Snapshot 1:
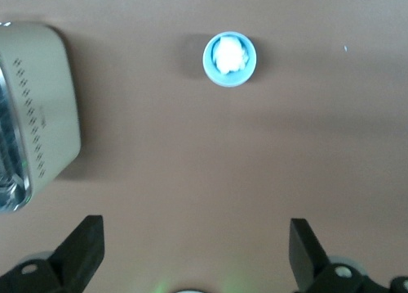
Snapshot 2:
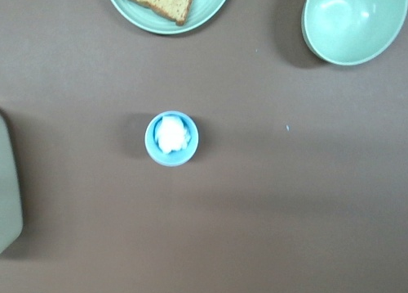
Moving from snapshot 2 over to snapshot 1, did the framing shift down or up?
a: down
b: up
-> a: down
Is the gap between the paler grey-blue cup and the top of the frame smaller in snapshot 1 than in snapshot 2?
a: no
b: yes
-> b: yes
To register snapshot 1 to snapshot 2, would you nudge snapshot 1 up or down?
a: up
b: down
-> b: down
